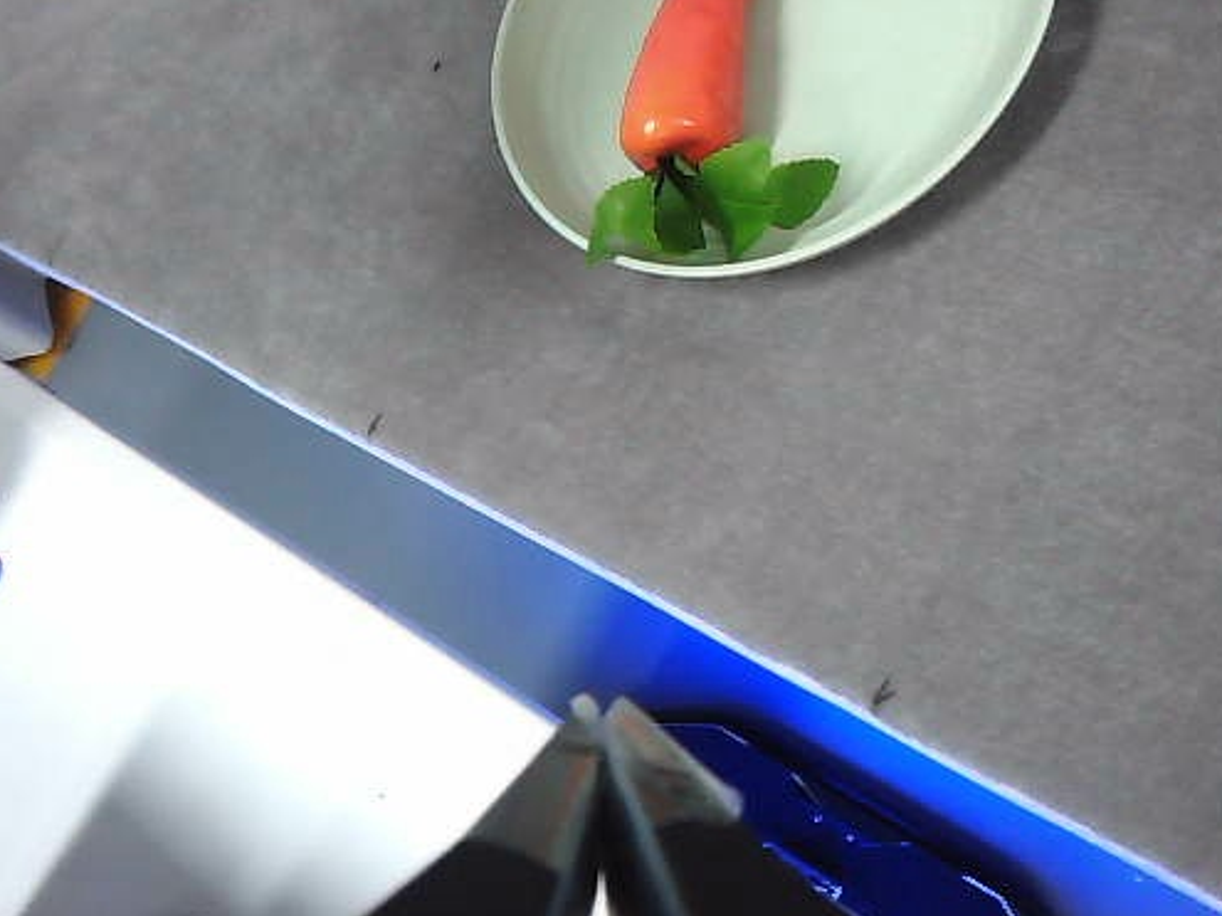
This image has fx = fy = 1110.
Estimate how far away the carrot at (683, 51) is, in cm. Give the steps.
Physical size ~ 3.4 cm
Edge pixels: (644, 48), (745, 56)
Size in pixels = sqrt((745 - 644)**2 + (56 - 48)**2) = 101 px
Depth = focal length * physical size / size in pixels = 1110 * 3.4 / 101 = 37.4 cm
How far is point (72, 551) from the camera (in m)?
0.458
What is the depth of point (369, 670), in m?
0.388
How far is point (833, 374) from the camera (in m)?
0.361
